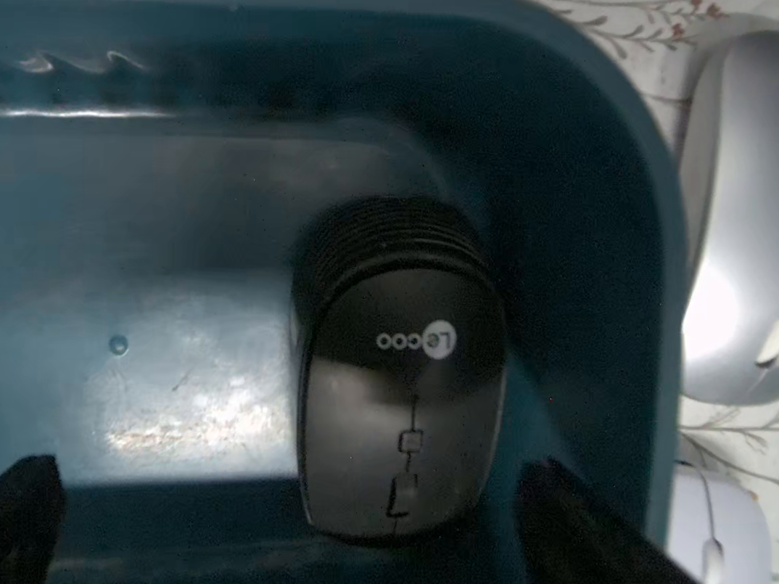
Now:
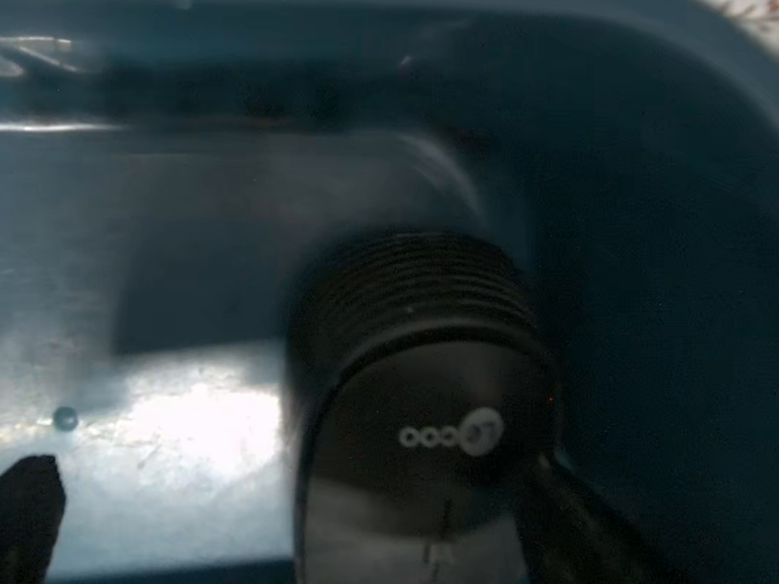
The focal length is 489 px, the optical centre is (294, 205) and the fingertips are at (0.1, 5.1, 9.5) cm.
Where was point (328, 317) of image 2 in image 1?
[323, 255]
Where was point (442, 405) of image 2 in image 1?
[409, 317]
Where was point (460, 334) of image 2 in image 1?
[424, 263]
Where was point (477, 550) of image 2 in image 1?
[441, 445]
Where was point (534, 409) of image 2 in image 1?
[479, 323]
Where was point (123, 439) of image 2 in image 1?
[162, 365]
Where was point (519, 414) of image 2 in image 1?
[468, 327]
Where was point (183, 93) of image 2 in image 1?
[218, 88]
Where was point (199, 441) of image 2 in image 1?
[222, 368]
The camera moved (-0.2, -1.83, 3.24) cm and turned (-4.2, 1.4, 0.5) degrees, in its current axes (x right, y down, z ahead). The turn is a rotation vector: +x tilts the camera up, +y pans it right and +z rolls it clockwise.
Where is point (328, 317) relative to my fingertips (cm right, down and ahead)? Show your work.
Same point in image 1: (323, 255)
Lens distortion: small
Corrected for the turn = (323, 255) rotated by (4.2, -1.4, -0.5) degrees = (311, 219)
Shift in y = 219 - 317 = -98 px
Pixels from centre = 219 - 205 = 14 px
Depth = (focal length * move down - pixels from centre * move ahead) / shift = (489 * (-1.83) - 14 * 3.24) / (-98) = (-894.87 - 45.36) / (-98) = -940.23 / (-98) = 9.6 cm
Right of the camera ≈ 0.7 cm
Down from the camera ≈ 2.0 cm
Offset = (right, down, depth) - fingertips = (0.7, 2.0, 9.6) - (0.1, 5.1, 9.5) = (0.6, -3.1, 0.1) cm
Is that point where the fingertips would close? no
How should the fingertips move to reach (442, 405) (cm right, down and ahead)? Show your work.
Same point in image 1: (409, 317)
Lens distortion: small
Corrected for the turn = (409, 317) rotated by (4.2, -1.4, -0.5) degrees = (396, 278)
Shift in y = 278 - 405 = -127 px
Pixels from centre = 278 - 205 = 73 px
Depth = (focal length * move down - pixels from centre * move ahead) / shift = (489 * (-1.83) - 73 * 3.24) / (-127) = (-894.87 - 236.52) / (-127) = -1131.39 / (-127) = 8.9 cm
Right of the camera ≈ 2.7 cm
Down from the camera ≈ 3.4 cm
Offset = (right, down, depth) - fingertips = (2.7, 3.4, 8.9) - (0.1, 5.1, 9.5) = (2.6, -1.7, -0.6) cm
Is that point where the fingertips would close? maybe
